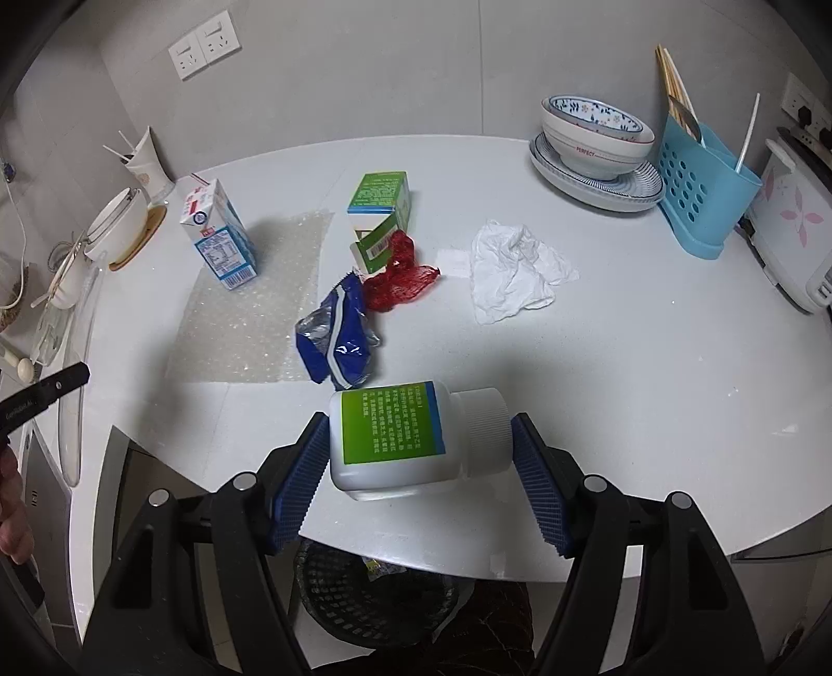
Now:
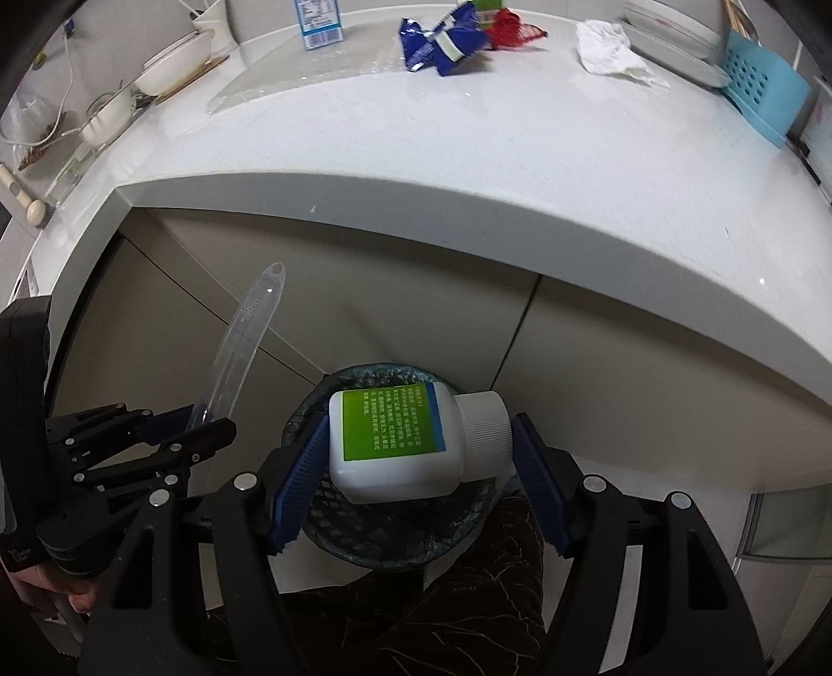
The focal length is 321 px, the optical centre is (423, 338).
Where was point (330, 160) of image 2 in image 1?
hidden
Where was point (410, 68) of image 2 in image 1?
[313, 379]
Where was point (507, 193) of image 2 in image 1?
[387, 556]
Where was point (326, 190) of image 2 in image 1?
hidden
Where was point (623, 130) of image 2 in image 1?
hidden
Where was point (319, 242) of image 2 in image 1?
hidden
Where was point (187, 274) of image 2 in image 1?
hidden
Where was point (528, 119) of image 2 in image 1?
hidden
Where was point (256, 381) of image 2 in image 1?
hidden
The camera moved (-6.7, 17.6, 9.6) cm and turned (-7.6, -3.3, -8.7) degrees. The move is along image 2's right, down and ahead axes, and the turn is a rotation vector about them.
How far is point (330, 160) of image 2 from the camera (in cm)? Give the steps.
In image 1: hidden, so can't triangulate
Depth ≈ 12.8 cm
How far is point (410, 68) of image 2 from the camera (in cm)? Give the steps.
In image 1: (313, 379)
Lens distortion: too large to triangulate
Depth ≈ 16.4 cm
